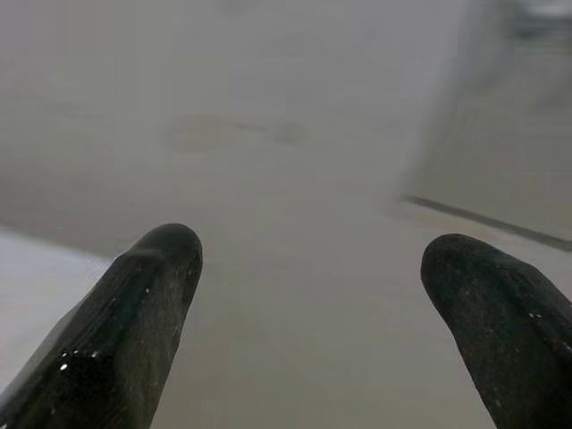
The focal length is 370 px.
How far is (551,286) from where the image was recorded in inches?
2.82

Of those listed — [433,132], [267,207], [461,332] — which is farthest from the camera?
[267,207]

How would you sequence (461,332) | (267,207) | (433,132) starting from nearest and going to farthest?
1. (461,332)
2. (433,132)
3. (267,207)

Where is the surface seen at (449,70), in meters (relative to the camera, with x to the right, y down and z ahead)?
(0.151, -0.136, 0.348)

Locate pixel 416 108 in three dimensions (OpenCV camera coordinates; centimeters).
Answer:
(12.4, -10.3, 36.3)

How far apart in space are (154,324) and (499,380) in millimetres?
70

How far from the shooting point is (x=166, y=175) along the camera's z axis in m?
0.43

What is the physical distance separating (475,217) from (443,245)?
319mm

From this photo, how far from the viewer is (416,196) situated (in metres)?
0.38

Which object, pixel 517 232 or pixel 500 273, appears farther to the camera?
pixel 517 232

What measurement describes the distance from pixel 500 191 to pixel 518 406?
1.137 ft

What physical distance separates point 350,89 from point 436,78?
8.3cm

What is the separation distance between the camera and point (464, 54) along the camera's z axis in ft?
1.12

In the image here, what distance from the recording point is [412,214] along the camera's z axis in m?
0.39

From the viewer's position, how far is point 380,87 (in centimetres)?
36.5

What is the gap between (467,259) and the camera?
0.278ft

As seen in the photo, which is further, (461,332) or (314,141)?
(314,141)

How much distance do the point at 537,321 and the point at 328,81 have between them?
34.5cm

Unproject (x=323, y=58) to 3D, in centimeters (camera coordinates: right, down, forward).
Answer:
(3.2, -15.6, 36.8)

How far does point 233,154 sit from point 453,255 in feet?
1.13

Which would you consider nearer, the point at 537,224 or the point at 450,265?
the point at 450,265

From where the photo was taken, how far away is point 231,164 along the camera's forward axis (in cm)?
41.3

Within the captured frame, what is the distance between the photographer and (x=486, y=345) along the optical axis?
0.08 meters
